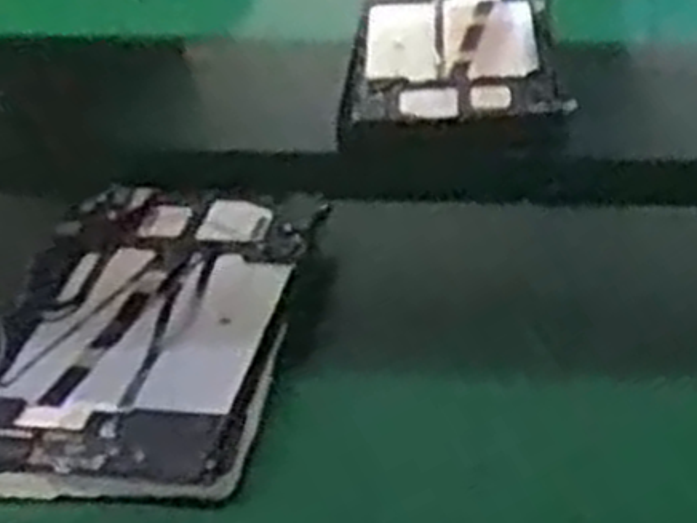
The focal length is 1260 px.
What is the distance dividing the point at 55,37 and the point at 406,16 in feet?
0.992

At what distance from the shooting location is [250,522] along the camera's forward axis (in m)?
0.611

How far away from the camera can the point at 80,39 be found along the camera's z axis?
1.101 m

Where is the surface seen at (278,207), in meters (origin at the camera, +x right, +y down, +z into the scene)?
(-0.043, -0.034, 0.795)

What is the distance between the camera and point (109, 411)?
26.17 inches

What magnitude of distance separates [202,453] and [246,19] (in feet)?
1.936

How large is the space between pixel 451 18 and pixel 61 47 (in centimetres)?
33.3

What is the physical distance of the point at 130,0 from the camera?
3.812ft

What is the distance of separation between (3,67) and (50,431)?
0.470m

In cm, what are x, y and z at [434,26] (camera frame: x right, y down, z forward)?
(7.0, -19.2, 102.5)

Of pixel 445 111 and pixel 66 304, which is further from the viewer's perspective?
pixel 445 111

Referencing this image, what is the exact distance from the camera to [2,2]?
1.160 meters

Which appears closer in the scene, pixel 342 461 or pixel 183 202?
pixel 342 461

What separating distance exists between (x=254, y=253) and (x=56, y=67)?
1.269 feet

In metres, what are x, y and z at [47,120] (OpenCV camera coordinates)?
(-0.238, -0.112, 1.026)

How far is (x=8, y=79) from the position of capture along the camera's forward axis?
1.039 meters

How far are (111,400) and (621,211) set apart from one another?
1.132 feet

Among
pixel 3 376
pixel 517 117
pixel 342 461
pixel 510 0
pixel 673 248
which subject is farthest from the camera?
pixel 510 0

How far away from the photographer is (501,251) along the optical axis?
79.6cm

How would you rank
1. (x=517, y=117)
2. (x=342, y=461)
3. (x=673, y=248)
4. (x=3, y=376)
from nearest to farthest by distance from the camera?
(x=342, y=461), (x=3, y=376), (x=673, y=248), (x=517, y=117)

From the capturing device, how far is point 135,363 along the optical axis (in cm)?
69.6

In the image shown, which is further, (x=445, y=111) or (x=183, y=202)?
(x=445, y=111)

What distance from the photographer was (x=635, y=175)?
827 mm
